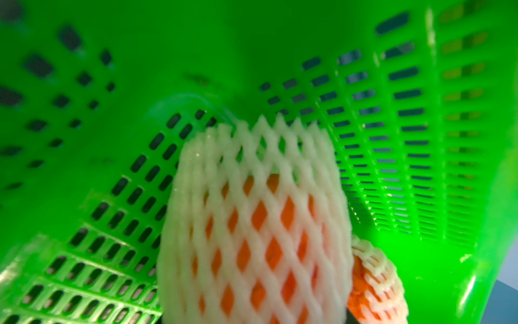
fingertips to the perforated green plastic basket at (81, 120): 9.5 cm
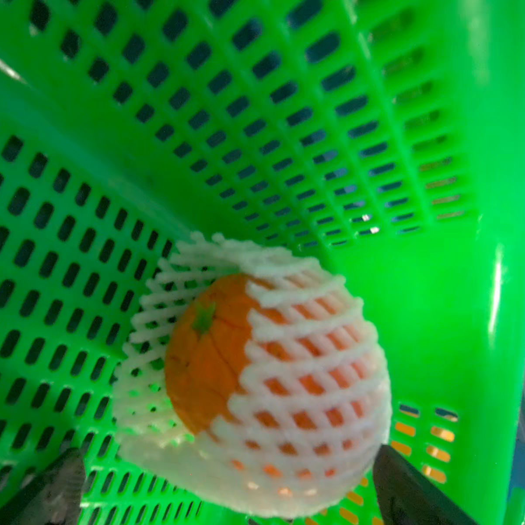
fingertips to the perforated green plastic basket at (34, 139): 10.4 cm
